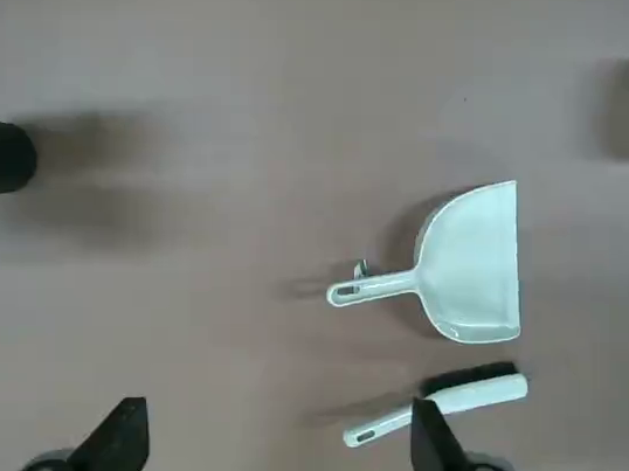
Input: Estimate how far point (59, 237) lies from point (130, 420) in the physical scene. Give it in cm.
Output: ~60.2 cm.
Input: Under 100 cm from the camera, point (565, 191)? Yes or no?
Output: Yes.
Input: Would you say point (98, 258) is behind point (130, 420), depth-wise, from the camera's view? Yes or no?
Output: Yes.
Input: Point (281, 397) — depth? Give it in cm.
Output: ~68.5 cm.
